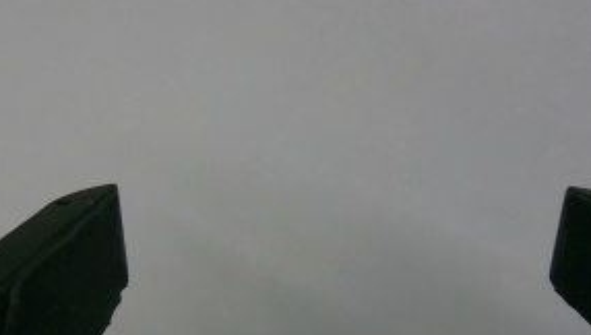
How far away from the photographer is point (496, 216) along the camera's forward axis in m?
0.183

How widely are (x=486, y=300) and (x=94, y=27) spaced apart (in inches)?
9.40

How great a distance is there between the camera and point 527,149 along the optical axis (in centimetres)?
20.4

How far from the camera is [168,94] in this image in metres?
0.222

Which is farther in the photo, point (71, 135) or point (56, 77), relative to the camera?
point (56, 77)

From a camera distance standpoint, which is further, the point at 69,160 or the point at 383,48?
the point at 383,48

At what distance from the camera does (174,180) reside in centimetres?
19.1

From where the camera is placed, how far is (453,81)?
0.229 meters

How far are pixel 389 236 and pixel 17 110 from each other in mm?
182

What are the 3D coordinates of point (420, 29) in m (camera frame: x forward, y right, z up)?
(0.254, 0.071, 0.077)

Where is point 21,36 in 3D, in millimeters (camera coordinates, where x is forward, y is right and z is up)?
(246, -150, 72)

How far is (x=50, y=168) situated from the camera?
19.4 cm

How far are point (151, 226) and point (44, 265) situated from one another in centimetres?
11.7

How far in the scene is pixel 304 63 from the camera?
236 millimetres

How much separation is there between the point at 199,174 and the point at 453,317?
11.5 cm

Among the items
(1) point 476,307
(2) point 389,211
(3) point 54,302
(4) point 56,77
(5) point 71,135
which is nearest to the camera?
(3) point 54,302

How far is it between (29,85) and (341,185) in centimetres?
16.3

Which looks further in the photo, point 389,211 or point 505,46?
point 505,46

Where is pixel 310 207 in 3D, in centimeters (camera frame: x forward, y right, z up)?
(18.4, 0.6, -1.7)

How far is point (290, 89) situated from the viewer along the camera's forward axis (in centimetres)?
22.4

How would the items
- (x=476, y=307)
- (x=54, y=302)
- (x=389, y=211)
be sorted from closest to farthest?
(x=54, y=302) < (x=476, y=307) < (x=389, y=211)

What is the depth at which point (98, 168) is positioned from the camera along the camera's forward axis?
0.638ft

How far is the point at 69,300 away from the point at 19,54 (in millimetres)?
217
